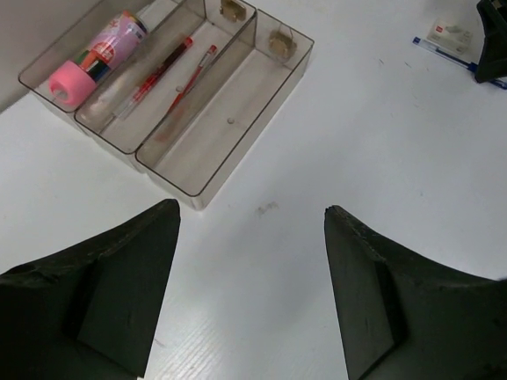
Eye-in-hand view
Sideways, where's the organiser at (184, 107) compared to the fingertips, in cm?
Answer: 8.3 centimetres to the left
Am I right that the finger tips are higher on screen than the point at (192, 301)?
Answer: yep
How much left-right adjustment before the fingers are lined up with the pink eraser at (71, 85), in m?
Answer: 0.210 metres to the left
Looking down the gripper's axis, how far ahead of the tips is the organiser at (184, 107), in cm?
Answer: 21.5 centimetres
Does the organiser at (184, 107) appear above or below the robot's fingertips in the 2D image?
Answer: above
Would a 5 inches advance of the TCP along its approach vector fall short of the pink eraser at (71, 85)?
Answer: yep
